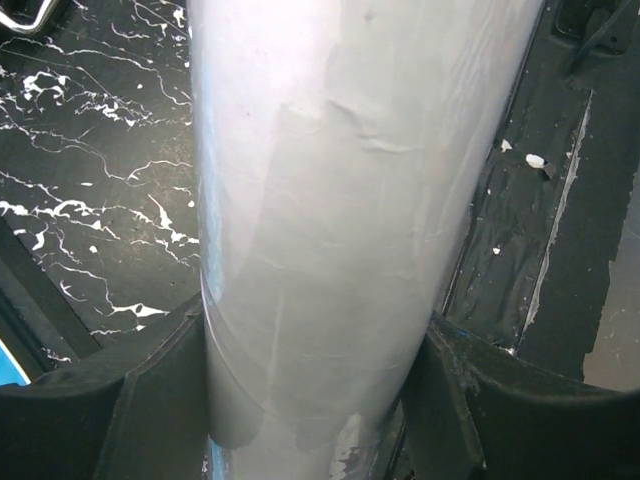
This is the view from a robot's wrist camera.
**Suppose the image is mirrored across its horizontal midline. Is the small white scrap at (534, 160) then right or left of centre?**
right

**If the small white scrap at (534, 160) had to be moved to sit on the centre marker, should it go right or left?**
left

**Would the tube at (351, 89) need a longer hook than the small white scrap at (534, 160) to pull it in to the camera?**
no

